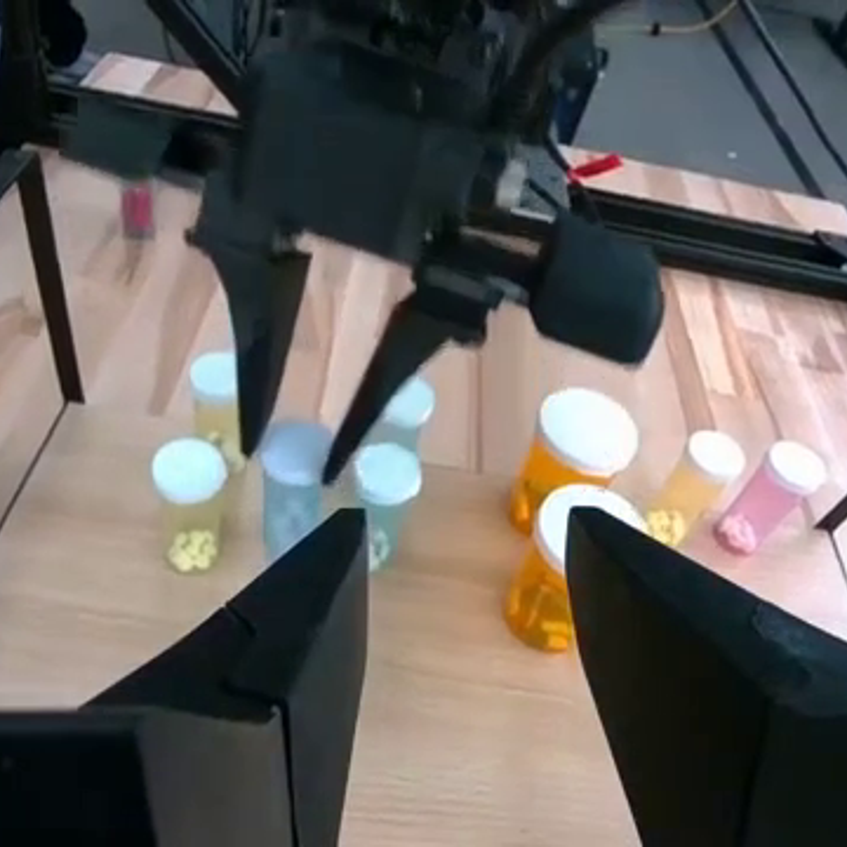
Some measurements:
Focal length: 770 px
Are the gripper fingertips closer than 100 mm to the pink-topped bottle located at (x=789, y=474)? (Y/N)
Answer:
N
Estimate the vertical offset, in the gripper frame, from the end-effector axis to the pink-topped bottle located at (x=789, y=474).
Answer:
down by 90 mm
